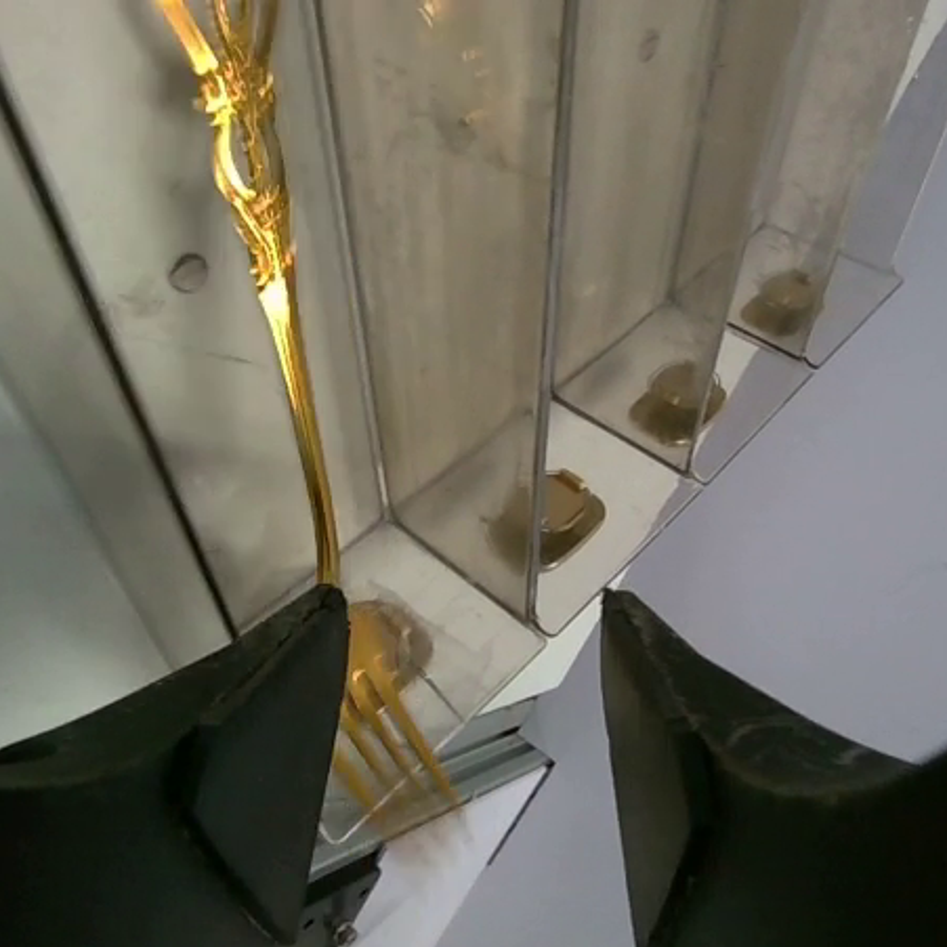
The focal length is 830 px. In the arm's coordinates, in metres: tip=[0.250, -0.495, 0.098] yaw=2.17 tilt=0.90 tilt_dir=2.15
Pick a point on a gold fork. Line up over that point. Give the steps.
Gold fork: pixel (234, 74)
Going straight down, the gripper lands at: (198, 413)
Error right in the image ≈ 0.024 m
Error up in the image ≈ 0.067 m
Image right, in the arm's axes = (cos(yaw), sin(yaw)) = (cos(2.17), sin(2.17)) = (-0.564, 0.826)
Image up, in the arm's axes = (-sin(yaw), cos(yaw)) = (-0.826, -0.564)
Move = error right * image right + error up * image up = 0.024 * (-0.564, 0.826) + 0.067 * (-0.826, -0.564) = (-0.069, -0.018) m
New position = tip + move = (0.250, -0.495) + (-0.069, -0.018) = (0.181, -0.513) m
Length of the move = sqrt((-0.069)^2 + (-0.018)^2) = 0.071 m
Lined up to begin with (within 0.02 m)? 0.071 >= 0.02, so no
